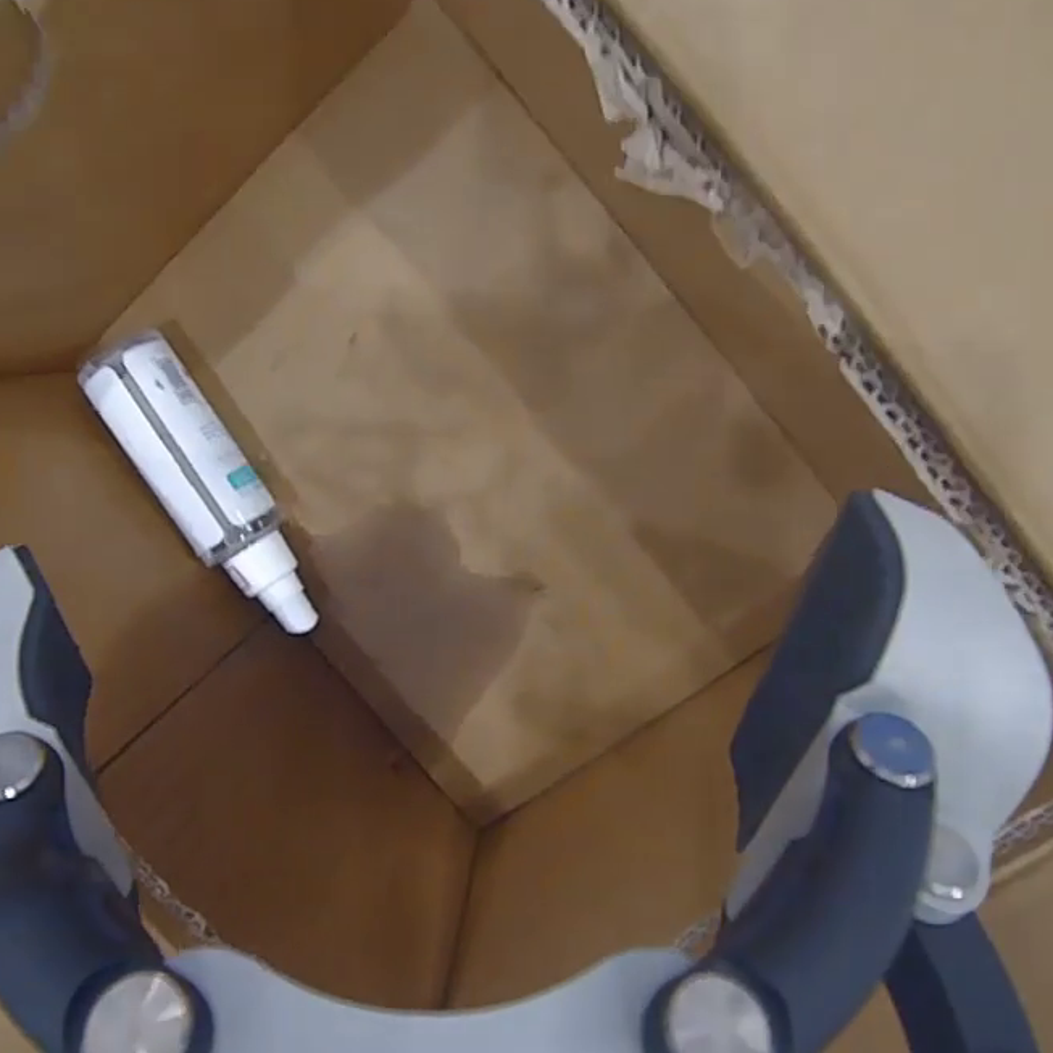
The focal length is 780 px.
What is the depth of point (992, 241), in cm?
13.6
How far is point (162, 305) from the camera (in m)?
0.335
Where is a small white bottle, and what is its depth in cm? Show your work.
Position in the image: (141, 386)
Edge pixels: (114, 350), (306, 631)
Size in the image = √((306 − 114)² + (631 − 350)²) = 340 px
Real size ≈ 13.9 cm
Distance = focal length × real size / size in the image = 780 × 13.9 / 340 = 31.9 cm
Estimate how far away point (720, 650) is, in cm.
33.0
